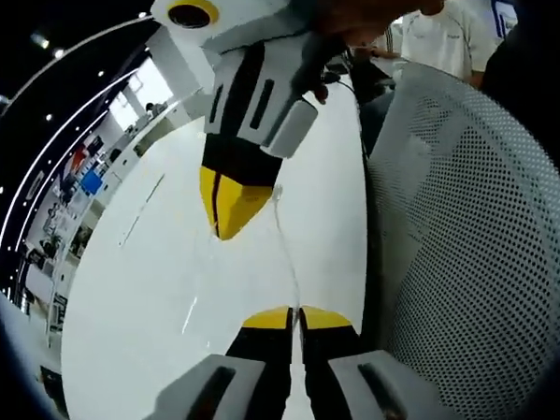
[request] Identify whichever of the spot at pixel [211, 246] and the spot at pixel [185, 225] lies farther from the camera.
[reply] The spot at pixel [185, 225].
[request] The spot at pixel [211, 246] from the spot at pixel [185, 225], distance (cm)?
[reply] 9.9 centimeters.
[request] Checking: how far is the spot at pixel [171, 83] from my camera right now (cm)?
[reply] 327.0 centimeters.
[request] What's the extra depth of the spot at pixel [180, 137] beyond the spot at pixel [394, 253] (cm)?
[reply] 63.0 centimeters.
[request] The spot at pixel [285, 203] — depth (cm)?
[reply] 28.2 centimeters.
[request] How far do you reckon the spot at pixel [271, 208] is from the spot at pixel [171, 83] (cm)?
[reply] 478.6 centimeters.
